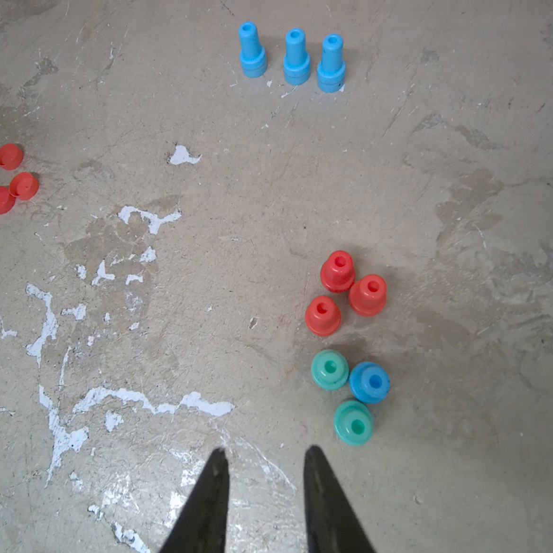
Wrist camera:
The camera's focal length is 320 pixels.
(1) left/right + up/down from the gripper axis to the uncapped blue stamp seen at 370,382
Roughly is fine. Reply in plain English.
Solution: Move the gripper 3 inches right and 2 inches down.
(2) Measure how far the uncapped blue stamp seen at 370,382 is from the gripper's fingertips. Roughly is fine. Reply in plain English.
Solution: Distance from the fingertips to the uncapped blue stamp seen at 370,382: 5 inches.
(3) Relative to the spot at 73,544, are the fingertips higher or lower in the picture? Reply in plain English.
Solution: The fingertips are higher in the picture.
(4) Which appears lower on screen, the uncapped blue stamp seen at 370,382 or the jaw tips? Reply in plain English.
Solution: The jaw tips are lower in the image.
